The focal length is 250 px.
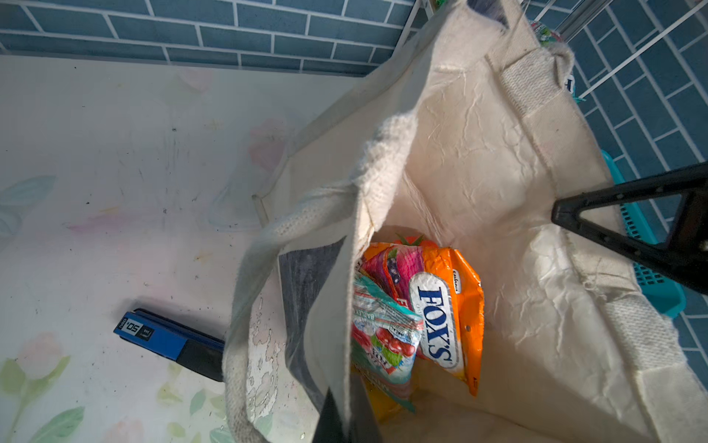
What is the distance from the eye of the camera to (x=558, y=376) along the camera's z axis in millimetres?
197

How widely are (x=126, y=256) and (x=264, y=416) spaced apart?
0.28 meters

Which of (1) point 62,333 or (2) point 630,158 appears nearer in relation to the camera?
(1) point 62,333

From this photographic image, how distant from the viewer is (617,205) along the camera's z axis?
151 millimetres

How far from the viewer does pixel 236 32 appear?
17.56 inches

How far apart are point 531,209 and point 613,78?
2.244ft

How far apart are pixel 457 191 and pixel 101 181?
0.47 meters

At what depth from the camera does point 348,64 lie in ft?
1.83

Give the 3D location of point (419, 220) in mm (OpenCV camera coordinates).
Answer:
(85, -23, 284)

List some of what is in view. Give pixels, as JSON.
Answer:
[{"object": "handles", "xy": [260, 268]}]

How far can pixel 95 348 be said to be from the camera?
0.995 feet

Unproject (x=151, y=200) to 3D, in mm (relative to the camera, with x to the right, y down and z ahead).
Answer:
(-287, -59, 369)

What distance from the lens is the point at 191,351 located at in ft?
0.94

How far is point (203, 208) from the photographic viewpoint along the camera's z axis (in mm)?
386

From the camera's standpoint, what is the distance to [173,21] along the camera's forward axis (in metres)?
0.41

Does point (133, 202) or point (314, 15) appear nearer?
point (133, 202)

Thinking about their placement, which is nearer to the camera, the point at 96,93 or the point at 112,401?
the point at 112,401

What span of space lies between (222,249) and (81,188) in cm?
20.3
